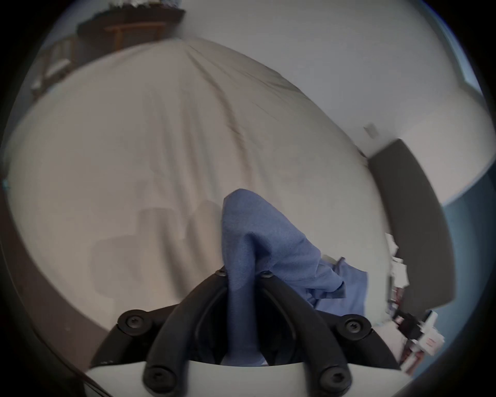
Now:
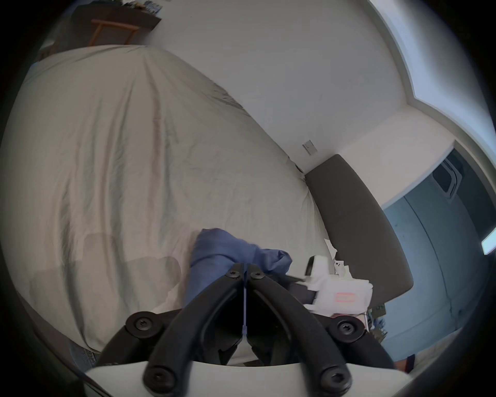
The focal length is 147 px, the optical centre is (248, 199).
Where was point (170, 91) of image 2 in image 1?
[232, 86]
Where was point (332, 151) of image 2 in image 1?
[394, 135]
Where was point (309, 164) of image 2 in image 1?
[372, 149]
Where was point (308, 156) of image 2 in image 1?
[370, 139]
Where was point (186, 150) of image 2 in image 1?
[271, 156]
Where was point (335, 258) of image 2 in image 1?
[395, 255]
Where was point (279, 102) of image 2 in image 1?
[337, 82]
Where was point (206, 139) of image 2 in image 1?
[284, 139]
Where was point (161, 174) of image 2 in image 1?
[257, 191]
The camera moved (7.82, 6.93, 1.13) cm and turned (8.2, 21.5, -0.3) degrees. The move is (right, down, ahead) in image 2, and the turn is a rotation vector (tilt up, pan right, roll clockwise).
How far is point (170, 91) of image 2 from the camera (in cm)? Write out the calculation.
Match in image 1: (232, 86)
Lens distortion: too large to triangulate
Estimated depth ≈ 40.5 cm
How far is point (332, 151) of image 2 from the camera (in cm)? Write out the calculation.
Match in image 1: (394, 135)
Lens distortion: too large to triangulate
Estimated depth ≈ 146.3 cm
